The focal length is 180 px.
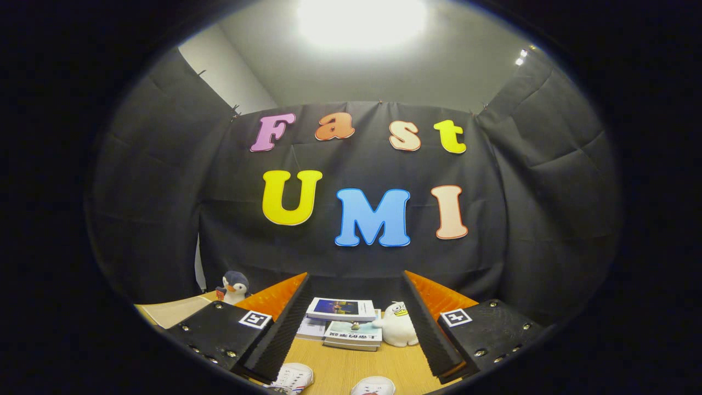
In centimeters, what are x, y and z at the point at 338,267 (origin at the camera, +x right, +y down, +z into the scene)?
(-9.1, 36.7, 85.3)

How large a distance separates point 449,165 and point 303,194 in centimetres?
85.5

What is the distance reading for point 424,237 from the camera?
2.786ft

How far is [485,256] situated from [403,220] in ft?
1.712

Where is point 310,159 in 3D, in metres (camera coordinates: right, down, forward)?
(-0.265, -0.294, 0.987)

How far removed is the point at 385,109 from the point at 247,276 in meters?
1.527

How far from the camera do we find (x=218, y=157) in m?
1.003

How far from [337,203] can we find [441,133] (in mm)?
849

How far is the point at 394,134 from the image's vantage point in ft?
3.337

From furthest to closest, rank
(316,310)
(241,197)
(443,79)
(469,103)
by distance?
(469,103) > (443,79) > (241,197) > (316,310)

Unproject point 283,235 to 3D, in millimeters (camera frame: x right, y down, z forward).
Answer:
(-391, 187, 893)

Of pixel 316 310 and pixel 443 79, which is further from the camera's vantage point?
pixel 443 79

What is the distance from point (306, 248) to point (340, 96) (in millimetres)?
2215

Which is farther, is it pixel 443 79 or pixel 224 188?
pixel 443 79

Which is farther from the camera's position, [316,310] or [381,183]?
[381,183]

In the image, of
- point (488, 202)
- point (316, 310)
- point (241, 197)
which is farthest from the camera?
point (241, 197)

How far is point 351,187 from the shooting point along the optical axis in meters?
0.938

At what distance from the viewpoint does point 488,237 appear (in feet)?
2.523

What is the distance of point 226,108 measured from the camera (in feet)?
3.268

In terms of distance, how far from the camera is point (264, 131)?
1.052m

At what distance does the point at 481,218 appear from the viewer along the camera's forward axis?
81.2 cm

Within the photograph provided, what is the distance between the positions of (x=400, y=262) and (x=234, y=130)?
1571 millimetres

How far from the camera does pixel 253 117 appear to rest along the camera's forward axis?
110.1 cm
